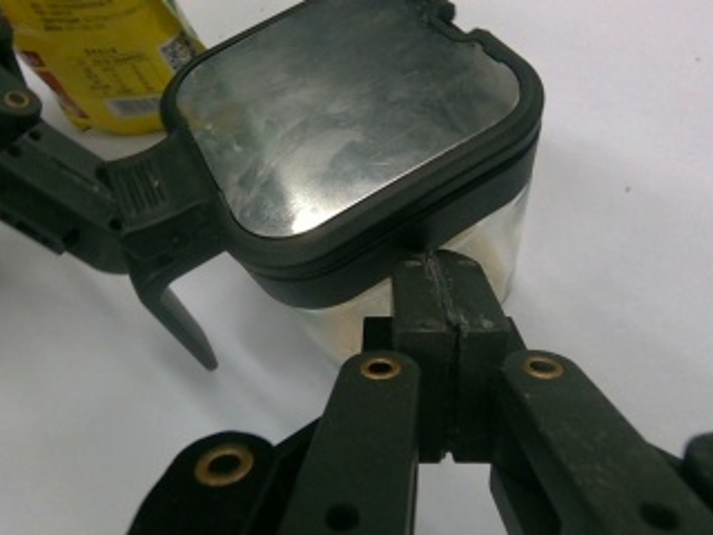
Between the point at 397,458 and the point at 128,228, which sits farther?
the point at 128,228

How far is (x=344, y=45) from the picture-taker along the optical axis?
0.405 ft

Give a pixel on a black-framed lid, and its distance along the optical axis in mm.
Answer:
[348,123], 111 mm

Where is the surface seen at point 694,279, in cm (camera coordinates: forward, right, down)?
(15.6, 11.5, 0.4)

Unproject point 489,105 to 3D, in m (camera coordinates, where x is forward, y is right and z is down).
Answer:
(0.106, 0.030, -0.036)

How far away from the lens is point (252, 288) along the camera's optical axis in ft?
0.633

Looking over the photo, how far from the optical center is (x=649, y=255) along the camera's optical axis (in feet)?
0.536

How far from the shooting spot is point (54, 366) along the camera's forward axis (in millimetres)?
196

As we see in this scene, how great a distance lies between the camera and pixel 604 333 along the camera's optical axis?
154 mm

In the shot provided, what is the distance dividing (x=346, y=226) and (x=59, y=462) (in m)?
0.147

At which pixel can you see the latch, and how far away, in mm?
[161, 217], 114 mm

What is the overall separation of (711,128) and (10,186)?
0.238 m

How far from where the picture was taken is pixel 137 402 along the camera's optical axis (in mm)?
180

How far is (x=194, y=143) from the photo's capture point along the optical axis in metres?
0.115

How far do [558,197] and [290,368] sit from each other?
120 mm

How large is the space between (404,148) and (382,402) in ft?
0.200

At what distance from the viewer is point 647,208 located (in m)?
0.172

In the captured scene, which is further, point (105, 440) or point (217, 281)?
point (217, 281)
